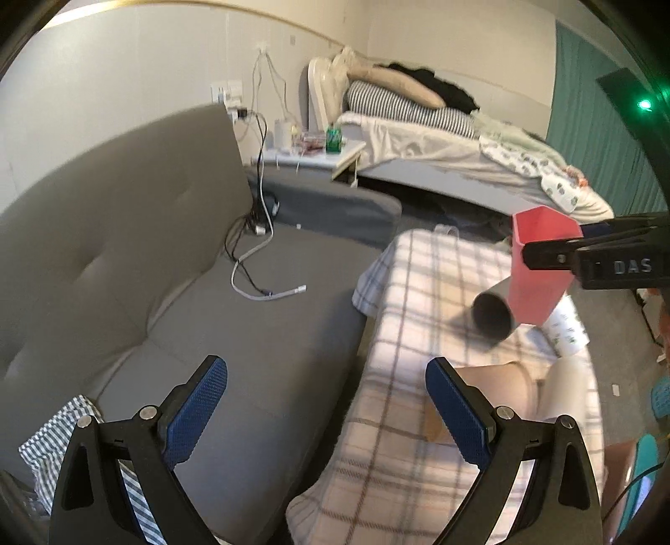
Question: I'd like to know the distance between the bed at (x=460, y=151) and the spot at pixel (x=209, y=188).
Answer: 1.26 metres

Question: I want to know how far the spot at pixel (x=418, y=153) is from the camera.
Answer: 1.22 metres

Question: In terms of depth, which comes first from the camera: the bed at (x=460, y=151) or the grey cup at (x=492, y=316)?
Answer: the grey cup

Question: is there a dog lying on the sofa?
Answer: no, there's no dog

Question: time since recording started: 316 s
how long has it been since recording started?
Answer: 316 seconds

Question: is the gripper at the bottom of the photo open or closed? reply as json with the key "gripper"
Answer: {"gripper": "open"}

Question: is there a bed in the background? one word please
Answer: yes

